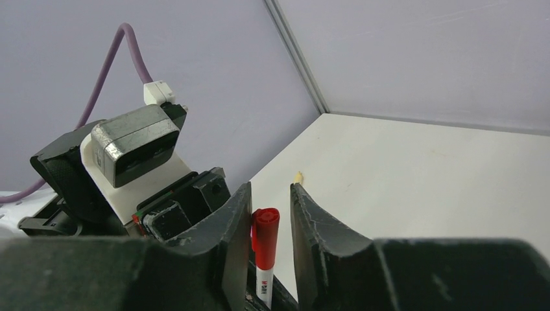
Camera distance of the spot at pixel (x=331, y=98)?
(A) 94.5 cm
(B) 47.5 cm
(A) 94.5 cm
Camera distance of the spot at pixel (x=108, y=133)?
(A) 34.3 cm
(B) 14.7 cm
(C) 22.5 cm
(B) 14.7 cm
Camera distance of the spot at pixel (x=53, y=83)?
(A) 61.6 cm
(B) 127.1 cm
(A) 61.6 cm
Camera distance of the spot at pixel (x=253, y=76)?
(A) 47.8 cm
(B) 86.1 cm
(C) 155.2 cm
(B) 86.1 cm
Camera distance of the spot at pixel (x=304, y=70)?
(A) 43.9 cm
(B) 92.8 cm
(B) 92.8 cm
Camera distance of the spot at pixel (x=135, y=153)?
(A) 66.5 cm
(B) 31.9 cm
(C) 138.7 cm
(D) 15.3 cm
(D) 15.3 cm
